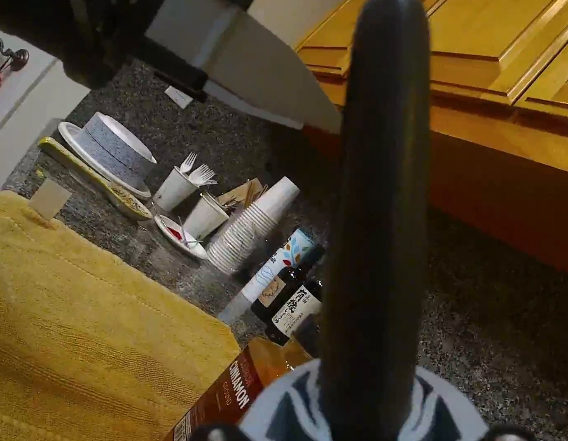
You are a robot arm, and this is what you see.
**What is the distance between the camera and the spot at column 196, row 199?
(A) 120.8 centimeters (B) 302.6 centimeters (C) 191.2 centimeters (D) 479.0 centimeters**
A

**What is the distance between the camera and the spot at column 549, row 326?
(A) 33.7 centimeters (B) 54.7 centimeters (C) 88.9 centimeters**
B

**What is the distance between the camera and the spot at column 8, row 307?
(A) 32.7 centimeters (B) 17.0 centimeters (C) 63.0 centimeters**
A

